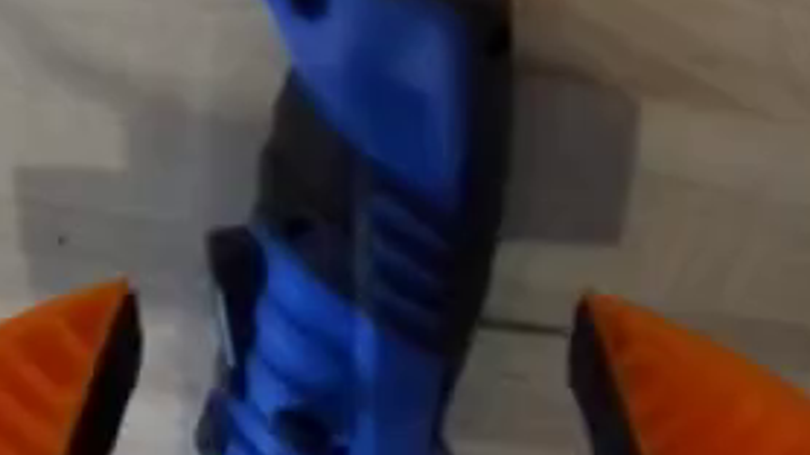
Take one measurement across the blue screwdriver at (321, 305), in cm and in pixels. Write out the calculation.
True span ~ 5.2 cm
Edges: (214, 286), (472, 333)
Span in the image = sqrt((472 - 214)**2 + (333 - 286)**2) = 262 px
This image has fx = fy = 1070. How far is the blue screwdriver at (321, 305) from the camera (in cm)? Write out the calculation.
Distance from the camera = focal length * true span / span in the image = 1070 * 5.2 / 262 = 21.2 cm
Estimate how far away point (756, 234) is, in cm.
23.9
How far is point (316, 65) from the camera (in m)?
0.182
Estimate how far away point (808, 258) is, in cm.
24.2
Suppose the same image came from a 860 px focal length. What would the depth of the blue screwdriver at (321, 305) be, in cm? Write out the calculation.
Distance from the camera = focal length * true span / span in the image = 860 * 5.2 / 262 = 17.1 cm
